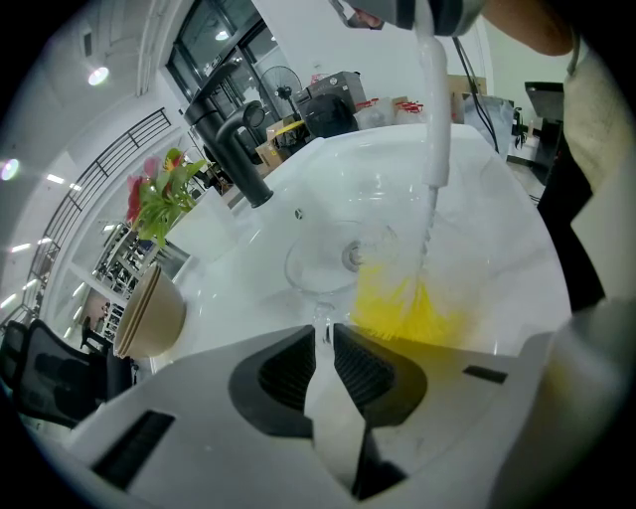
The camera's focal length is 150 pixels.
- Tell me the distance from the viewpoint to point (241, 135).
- 285.9 centimetres
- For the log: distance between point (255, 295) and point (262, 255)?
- 4.5 centimetres
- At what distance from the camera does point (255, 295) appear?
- 12.0 centimetres
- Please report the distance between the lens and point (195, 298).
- 14.5 centimetres
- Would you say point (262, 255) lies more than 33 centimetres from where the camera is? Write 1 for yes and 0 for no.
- 0
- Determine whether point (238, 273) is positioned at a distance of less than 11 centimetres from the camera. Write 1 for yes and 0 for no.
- 0
